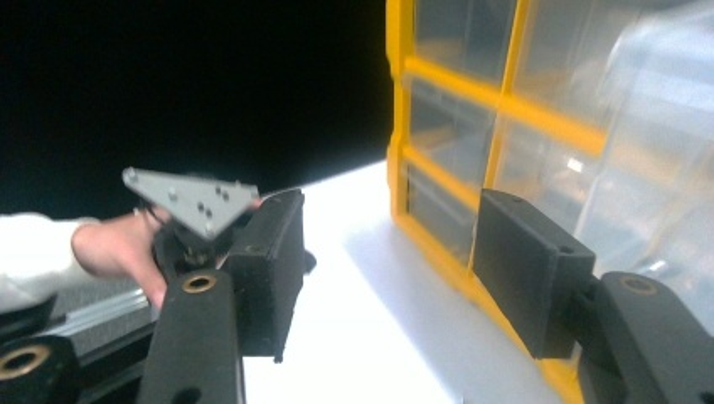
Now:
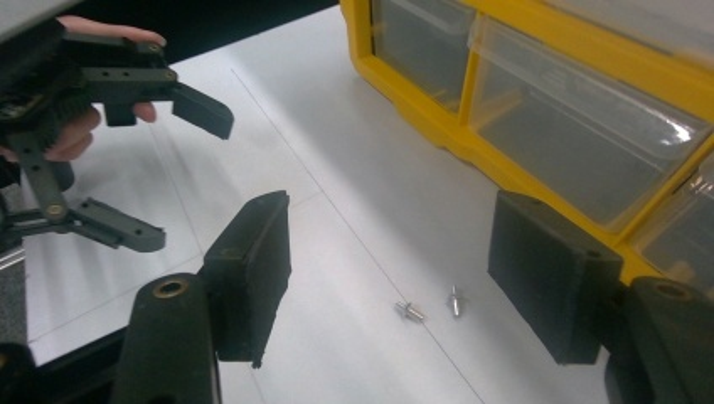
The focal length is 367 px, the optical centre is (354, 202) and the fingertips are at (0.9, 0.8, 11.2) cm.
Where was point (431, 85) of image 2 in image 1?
[449, 241]
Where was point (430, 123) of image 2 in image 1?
[447, 270]
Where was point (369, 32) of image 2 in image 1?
[406, 197]
